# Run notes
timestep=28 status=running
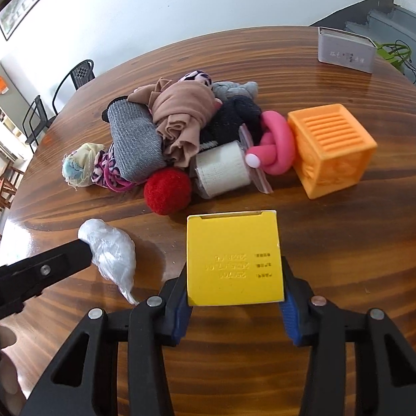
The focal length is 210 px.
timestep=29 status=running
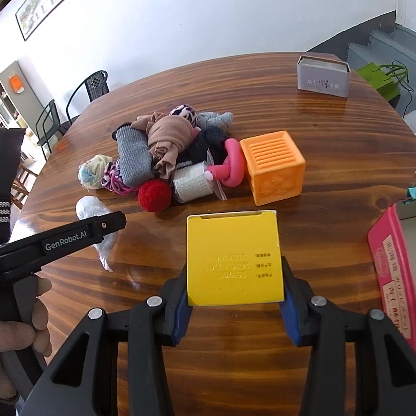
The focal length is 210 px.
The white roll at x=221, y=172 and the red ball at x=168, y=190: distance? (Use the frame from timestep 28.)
44 millimetres
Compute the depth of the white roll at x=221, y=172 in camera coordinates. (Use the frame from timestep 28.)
154 millimetres
